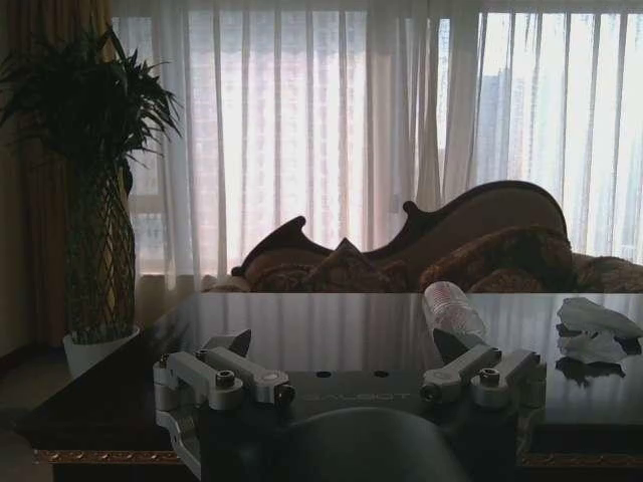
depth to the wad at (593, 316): 0.55 meters
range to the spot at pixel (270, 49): 2.50 meters
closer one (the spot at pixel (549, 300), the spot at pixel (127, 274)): the spot at pixel (549, 300)
